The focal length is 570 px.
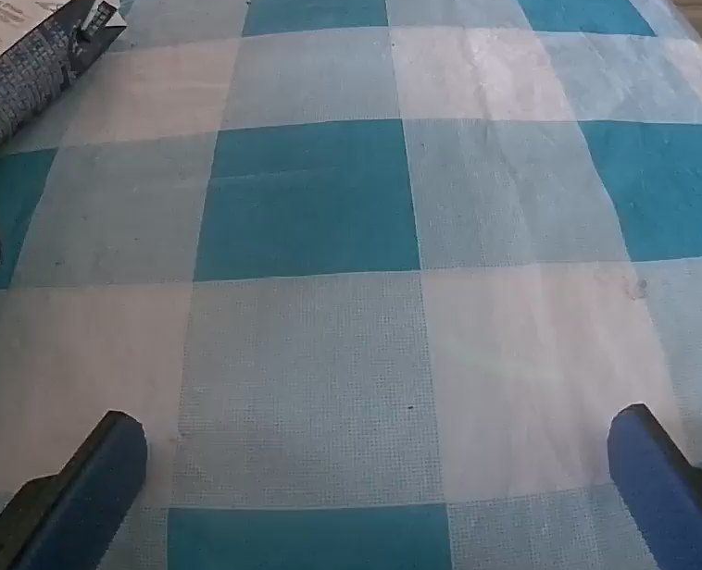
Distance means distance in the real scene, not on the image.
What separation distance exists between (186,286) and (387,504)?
0.231 ft

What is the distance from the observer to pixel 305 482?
0.11 meters

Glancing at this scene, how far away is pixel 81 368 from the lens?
124 millimetres

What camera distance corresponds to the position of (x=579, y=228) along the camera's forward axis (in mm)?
142

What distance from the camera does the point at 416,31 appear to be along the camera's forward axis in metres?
0.20

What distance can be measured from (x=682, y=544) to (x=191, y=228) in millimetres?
132

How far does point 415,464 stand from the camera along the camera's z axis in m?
0.11

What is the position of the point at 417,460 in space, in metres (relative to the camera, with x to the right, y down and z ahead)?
(0.013, 0.035, 0.111)

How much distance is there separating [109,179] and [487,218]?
110 millimetres

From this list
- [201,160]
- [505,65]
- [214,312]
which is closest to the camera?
[214,312]

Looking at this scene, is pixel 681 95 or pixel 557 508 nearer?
pixel 557 508

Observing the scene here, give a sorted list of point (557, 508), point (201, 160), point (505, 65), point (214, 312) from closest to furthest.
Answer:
point (557, 508) → point (214, 312) → point (201, 160) → point (505, 65)

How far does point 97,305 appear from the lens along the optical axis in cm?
13.4

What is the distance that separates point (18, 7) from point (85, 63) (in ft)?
0.12

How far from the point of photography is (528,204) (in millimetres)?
147

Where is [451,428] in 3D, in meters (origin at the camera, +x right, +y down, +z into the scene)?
(0.020, 0.030, 0.114)

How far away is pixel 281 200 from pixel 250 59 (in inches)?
2.77

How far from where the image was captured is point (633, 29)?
0.20 m

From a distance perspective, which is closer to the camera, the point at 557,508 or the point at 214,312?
the point at 557,508

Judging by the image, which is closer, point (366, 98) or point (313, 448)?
point (313, 448)

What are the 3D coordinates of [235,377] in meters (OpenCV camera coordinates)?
(-0.025, 0.020, 0.122)

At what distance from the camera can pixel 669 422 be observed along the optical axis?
111 mm

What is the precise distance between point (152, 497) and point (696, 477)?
0.334 feet
